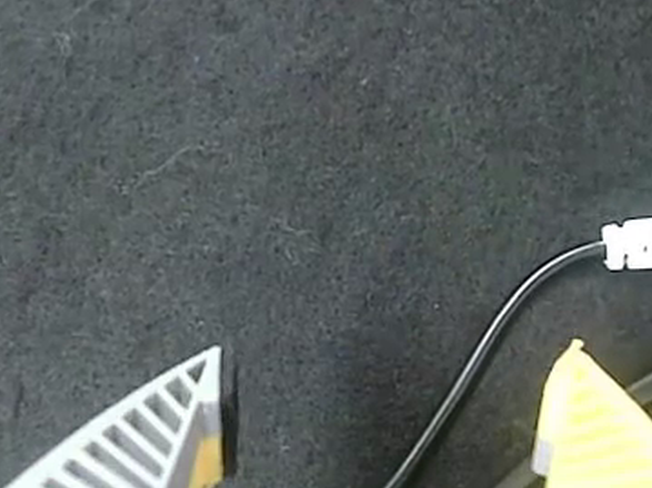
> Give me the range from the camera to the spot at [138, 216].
Approx. 16.9 centimeters
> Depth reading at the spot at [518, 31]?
Approx. 17.6 centimeters
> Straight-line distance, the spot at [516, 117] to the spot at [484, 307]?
Approx. 4.0 centimeters
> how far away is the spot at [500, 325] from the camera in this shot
Approx. 16.6 centimeters
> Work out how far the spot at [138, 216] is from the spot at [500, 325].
Approx. 7.6 centimeters
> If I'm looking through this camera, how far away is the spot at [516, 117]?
Approx. 17.3 centimeters
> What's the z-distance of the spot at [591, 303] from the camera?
Approx. 16.7 centimeters
